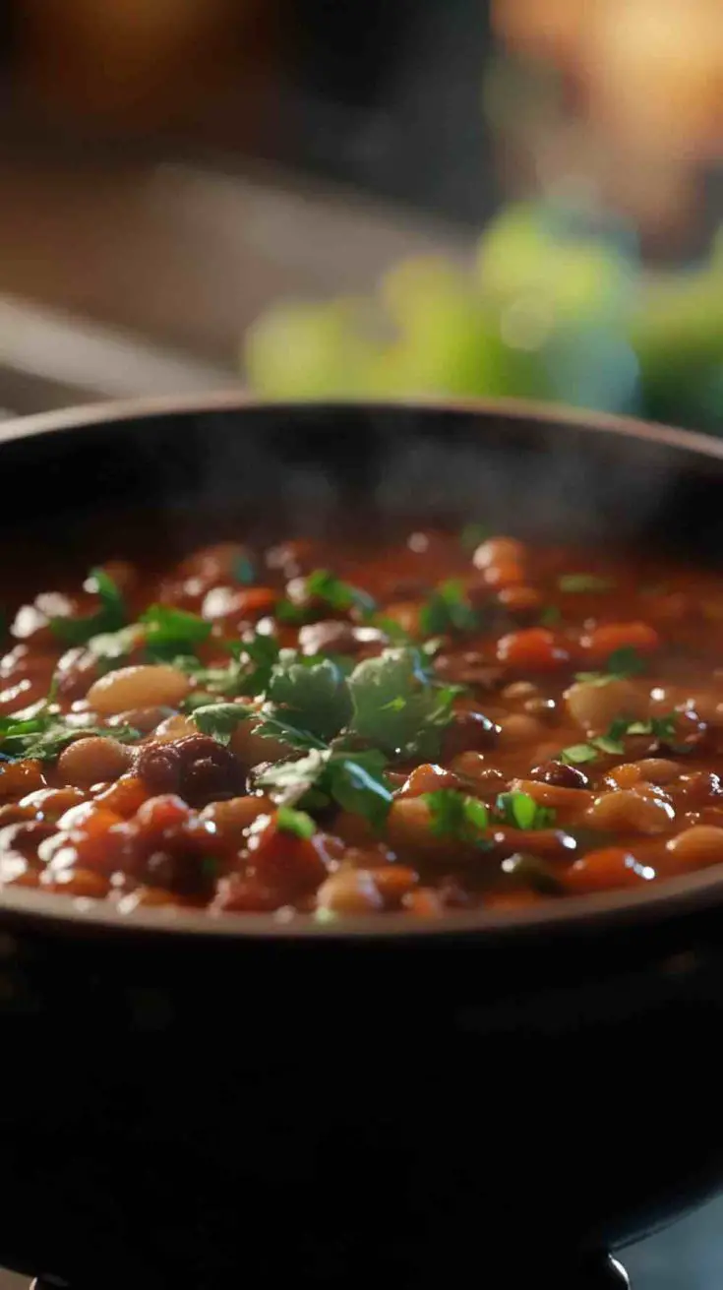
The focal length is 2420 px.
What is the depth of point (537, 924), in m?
0.277
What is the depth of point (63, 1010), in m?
0.284
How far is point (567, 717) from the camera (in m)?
0.414
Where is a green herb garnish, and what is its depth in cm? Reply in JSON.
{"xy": [399, 705], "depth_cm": 39.0}
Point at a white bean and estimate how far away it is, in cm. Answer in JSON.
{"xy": [138, 688], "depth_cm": 40.8}
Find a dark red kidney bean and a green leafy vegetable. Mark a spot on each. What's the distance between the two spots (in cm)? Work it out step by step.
Dark red kidney bean: pixel (191, 769), depth ≈ 37.1 cm
Green leafy vegetable: pixel (332, 782), depth ≈ 36.2 cm
Difference across the image ≈ 2.2 cm
Depth difference = 37.1 - 36.2 = 0.9 cm
Straight-line distance = √(difference across the image² + depth difference²) = √(2.2² + 0.9²) = 2.4 cm
